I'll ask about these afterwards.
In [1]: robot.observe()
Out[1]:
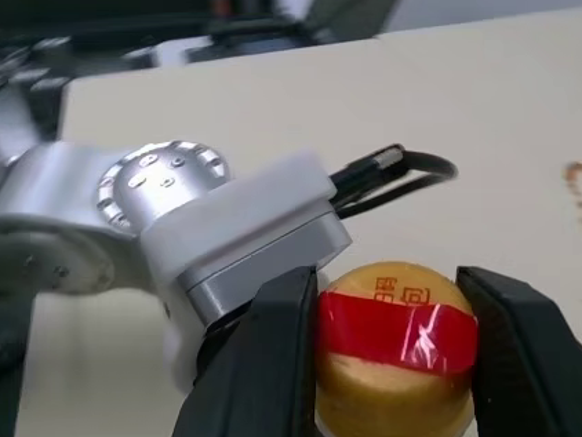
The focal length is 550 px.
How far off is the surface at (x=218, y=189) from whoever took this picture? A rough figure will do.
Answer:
approx. 149 mm
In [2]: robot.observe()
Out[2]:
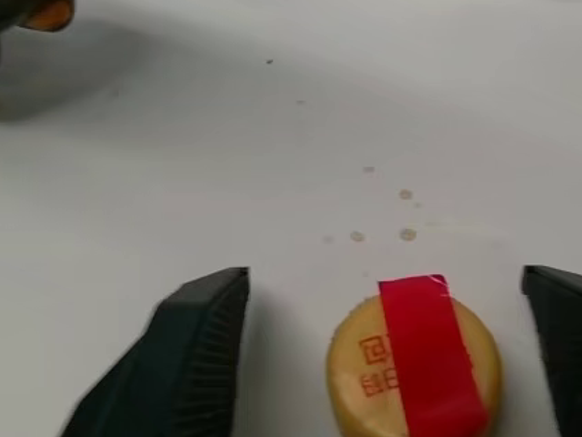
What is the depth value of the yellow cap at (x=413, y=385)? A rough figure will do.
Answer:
approx. 85 mm
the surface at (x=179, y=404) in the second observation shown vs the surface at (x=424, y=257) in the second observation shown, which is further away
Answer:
the surface at (x=424, y=257) in the second observation shown
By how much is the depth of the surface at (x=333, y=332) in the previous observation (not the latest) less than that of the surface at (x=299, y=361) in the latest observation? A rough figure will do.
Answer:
22 mm
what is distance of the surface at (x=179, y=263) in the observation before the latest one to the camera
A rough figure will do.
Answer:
approx. 139 mm
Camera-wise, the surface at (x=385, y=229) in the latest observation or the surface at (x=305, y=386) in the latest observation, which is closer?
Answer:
the surface at (x=305, y=386) in the latest observation
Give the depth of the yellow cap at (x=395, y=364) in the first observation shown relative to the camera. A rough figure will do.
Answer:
approx. 79 mm
